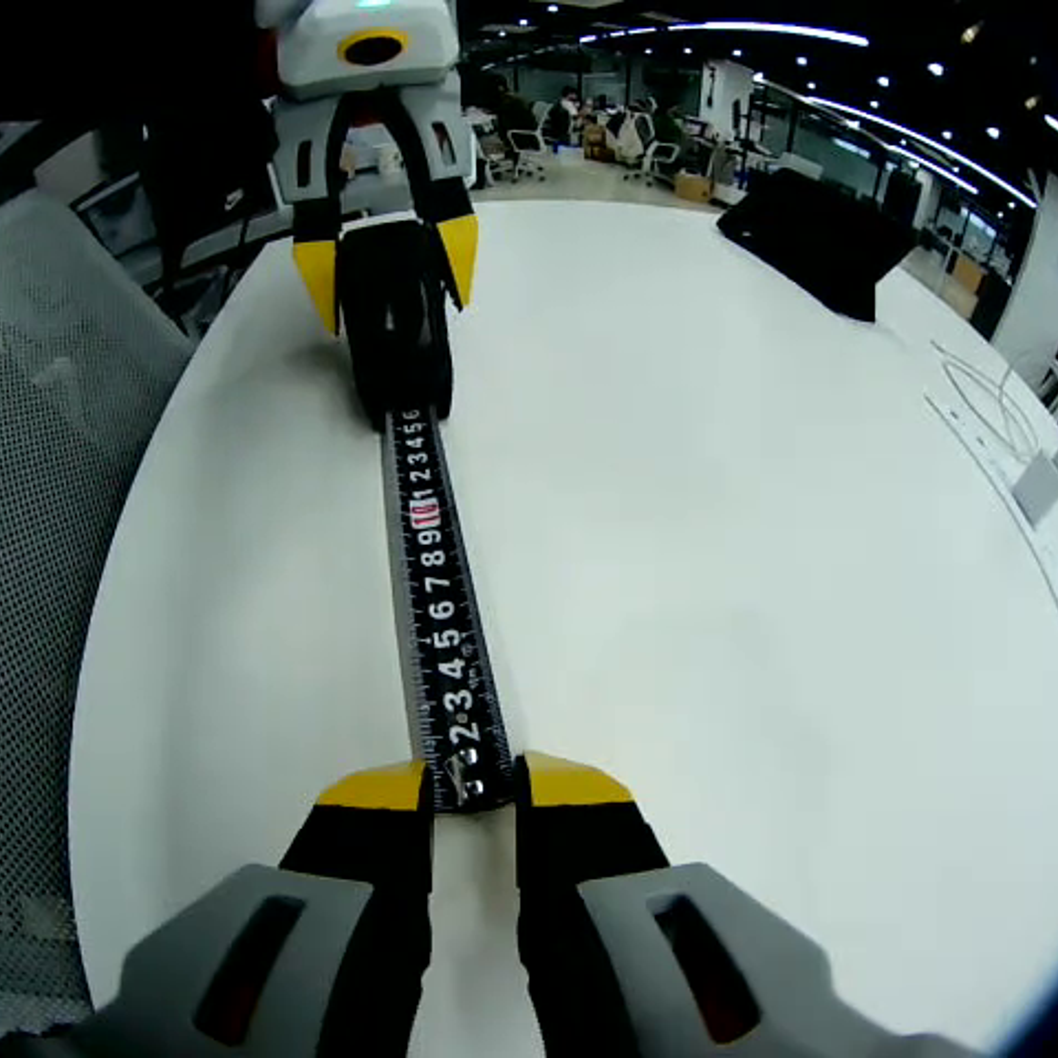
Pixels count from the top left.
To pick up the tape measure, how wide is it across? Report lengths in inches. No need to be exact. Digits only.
1
